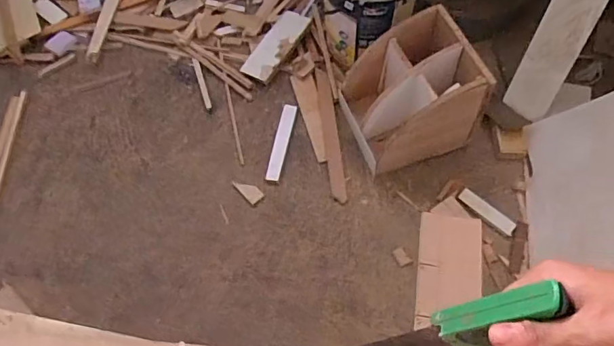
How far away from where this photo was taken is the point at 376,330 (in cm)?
127.5

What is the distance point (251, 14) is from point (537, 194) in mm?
1095

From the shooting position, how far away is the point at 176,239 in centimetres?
137.6

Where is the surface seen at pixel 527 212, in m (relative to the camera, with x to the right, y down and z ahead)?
(0.635, 0.112, 1.374)

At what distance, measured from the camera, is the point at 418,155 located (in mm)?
1433

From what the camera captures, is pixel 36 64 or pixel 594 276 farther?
pixel 36 64

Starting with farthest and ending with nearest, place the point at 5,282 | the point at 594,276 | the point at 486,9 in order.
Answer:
1. the point at 486,9
2. the point at 5,282
3. the point at 594,276

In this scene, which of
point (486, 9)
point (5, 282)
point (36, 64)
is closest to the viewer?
point (5, 282)

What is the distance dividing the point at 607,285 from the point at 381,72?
3.768 ft

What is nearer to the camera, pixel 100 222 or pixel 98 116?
pixel 100 222

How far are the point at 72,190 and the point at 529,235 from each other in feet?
4.387

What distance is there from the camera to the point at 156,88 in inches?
62.19

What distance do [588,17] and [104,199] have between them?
149.7 centimetres

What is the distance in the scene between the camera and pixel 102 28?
163.0cm

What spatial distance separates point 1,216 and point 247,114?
0.769 metres

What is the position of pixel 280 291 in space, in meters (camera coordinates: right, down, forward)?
(-0.074, 0.327, 1.319)

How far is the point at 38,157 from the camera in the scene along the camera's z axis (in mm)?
1414

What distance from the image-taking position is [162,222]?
4.604 feet

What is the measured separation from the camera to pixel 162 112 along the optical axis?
5.072ft

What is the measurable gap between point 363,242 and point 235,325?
42.0cm

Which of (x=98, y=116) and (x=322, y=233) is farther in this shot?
(x=98, y=116)

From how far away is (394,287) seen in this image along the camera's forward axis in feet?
4.262

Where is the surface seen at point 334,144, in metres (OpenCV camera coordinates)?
(0.085, -0.089, 1.477)
